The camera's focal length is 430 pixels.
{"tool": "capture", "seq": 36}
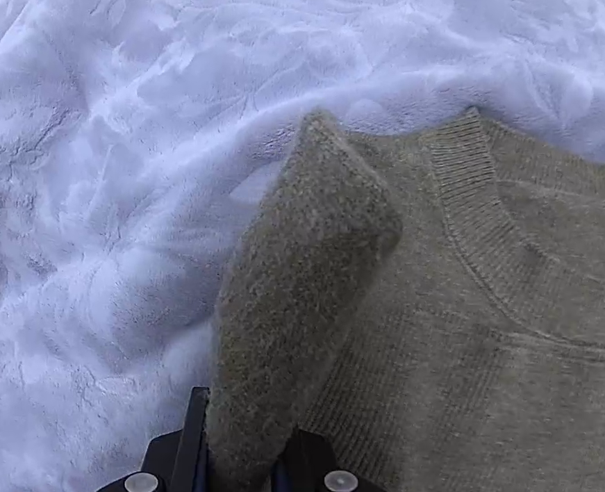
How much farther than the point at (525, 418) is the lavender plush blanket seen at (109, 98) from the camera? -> 79 millimeters
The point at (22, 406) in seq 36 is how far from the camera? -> 184 millimeters
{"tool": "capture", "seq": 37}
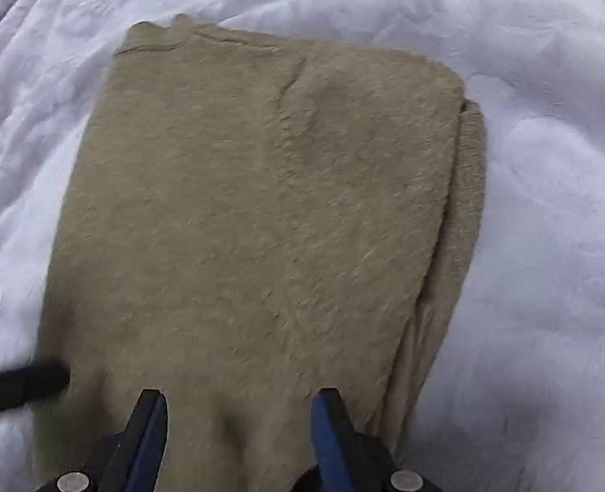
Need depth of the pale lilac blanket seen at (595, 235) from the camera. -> 151 millimeters
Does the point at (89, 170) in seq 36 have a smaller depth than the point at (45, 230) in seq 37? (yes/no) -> yes
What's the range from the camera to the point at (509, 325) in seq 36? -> 144 millimeters
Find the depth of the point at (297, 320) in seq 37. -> 166 millimeters
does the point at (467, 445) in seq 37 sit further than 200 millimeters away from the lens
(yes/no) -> no
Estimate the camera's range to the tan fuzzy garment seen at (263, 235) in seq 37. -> 184 millimeters
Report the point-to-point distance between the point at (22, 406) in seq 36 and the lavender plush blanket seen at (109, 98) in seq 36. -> 181 millimeters
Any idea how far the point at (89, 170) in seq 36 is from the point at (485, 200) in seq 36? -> 190 millimeters
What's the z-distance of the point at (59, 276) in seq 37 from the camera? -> 221 millimeters
